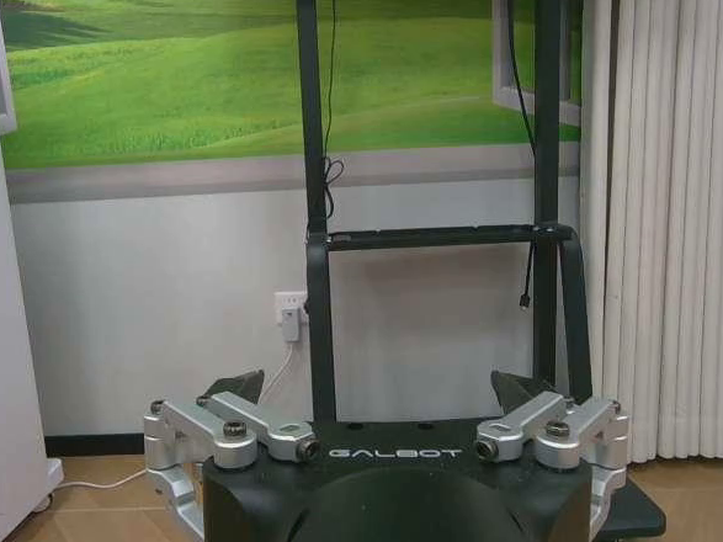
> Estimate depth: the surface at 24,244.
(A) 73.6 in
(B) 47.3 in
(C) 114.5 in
(B) 47.3 in
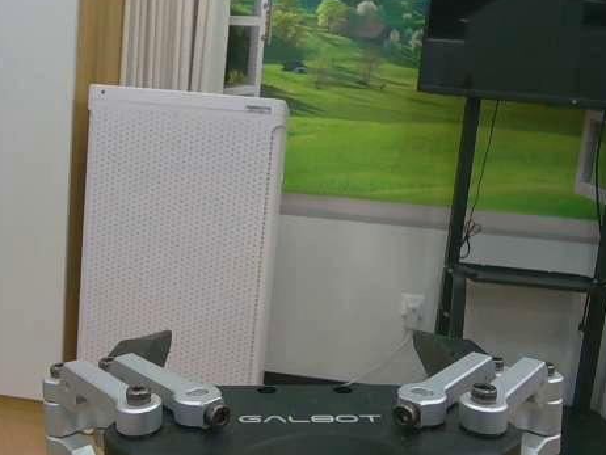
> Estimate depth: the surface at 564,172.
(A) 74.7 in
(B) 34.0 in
(A) 74.7 in
